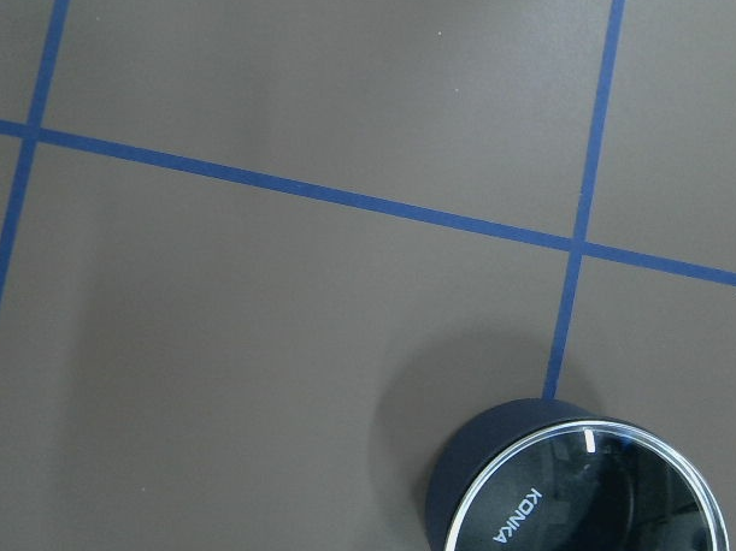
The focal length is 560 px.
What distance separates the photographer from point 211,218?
40.1cm

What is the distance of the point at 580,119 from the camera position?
42.2 centimetres

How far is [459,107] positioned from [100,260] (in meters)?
0.28

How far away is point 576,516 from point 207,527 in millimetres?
264

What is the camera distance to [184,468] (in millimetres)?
397

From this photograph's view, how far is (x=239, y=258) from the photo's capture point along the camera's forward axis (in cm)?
40.2

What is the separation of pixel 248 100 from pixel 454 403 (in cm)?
26.7

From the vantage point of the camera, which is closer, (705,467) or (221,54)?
(221,54)

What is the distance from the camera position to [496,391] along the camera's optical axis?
415mm

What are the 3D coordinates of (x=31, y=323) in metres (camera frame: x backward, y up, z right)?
(-0.390, -0.033, -0.235)

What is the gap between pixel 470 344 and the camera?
0.41 metres

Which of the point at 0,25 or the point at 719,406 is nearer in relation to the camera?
the point at 0,25

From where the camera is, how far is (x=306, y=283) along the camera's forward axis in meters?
0.41

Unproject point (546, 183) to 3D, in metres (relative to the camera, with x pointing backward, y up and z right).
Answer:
(-0.420, 0.069, 0.134)

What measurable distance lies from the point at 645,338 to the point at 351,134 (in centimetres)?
27.0

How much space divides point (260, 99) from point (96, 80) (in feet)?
0.38

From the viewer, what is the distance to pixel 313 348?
1.330 feet

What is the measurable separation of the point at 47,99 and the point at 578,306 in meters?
0.41

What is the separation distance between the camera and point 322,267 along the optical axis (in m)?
0.41

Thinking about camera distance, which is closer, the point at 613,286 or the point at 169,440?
the point at 169,440

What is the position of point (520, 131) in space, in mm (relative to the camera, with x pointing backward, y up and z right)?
(-418, 108, 114)
